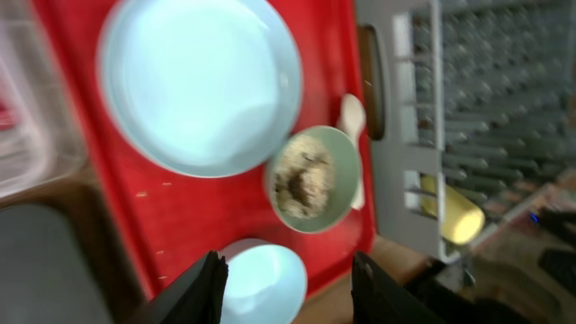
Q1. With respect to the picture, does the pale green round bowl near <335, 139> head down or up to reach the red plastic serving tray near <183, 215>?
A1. Down.

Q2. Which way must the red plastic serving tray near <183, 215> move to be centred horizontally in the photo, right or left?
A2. Right.

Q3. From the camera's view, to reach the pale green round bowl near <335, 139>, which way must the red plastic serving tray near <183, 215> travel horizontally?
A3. Right.

